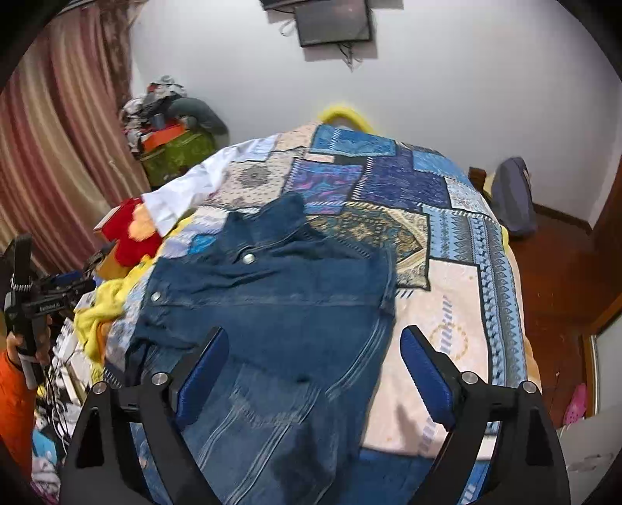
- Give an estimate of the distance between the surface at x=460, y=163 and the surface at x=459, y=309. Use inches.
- 53.7 inches.
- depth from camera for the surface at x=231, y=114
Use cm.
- 141.5 centimeters.
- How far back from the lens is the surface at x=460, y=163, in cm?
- 121.6 centimeters.
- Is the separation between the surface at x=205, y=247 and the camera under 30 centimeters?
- No.
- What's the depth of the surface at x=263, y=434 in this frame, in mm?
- 213 millimeters.
